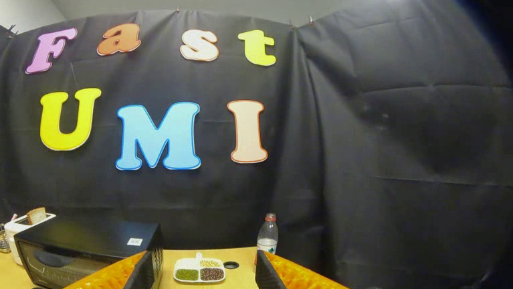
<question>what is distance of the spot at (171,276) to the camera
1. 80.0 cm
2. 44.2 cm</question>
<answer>2</answer>
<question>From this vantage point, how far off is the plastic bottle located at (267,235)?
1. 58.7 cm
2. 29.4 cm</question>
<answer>1</answer>
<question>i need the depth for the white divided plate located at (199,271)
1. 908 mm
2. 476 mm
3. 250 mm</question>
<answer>2</answer>
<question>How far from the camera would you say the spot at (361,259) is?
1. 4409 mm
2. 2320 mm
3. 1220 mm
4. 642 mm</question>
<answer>4</answer>
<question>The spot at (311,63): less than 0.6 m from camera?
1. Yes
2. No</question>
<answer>2</answer>
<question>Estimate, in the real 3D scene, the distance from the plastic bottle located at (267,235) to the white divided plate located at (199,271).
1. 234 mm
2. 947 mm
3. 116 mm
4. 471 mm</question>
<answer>1</answer>
